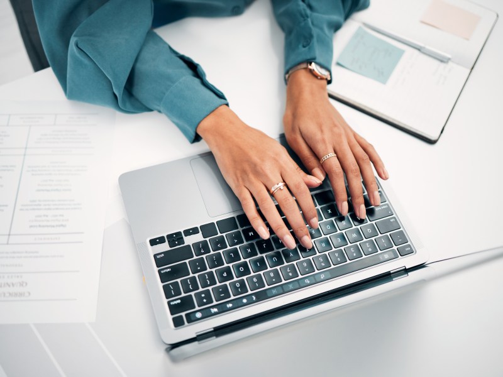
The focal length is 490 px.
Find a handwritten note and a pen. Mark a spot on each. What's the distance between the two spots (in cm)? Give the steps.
Handwritten note: at (370, 56), depth ~ 68.1 cm
Pen: at (413, 44), depth ~ 69.0 cm
Difference in the image plane ~ 6.7 cm
Depth difference = 69.0 - 68.1 = 0.9 cm
Total distance = sqrt(difference in the image plane**2 + depth difference**2) = sqrt(6.7**2 + 0.9**2) = 6.8 cm
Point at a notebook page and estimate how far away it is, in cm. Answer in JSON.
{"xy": [403, 88], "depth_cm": 65.7}
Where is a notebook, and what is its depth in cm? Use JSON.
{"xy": [249, 267], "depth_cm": 52.7}
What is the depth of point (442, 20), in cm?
71.6
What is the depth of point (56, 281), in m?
0.530
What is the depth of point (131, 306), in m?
0.524
